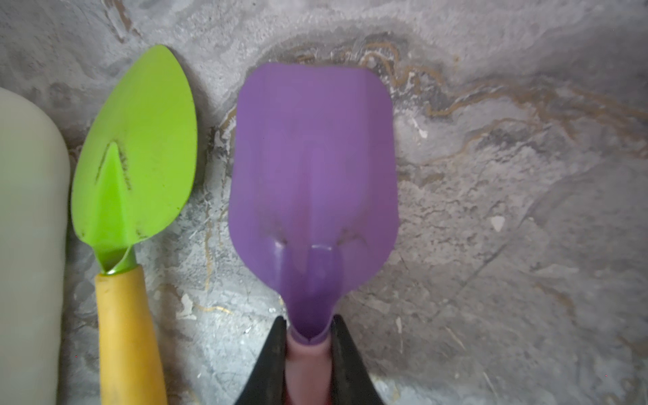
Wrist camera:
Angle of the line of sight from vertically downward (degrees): 7
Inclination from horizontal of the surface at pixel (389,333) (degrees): 0
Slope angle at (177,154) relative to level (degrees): 17
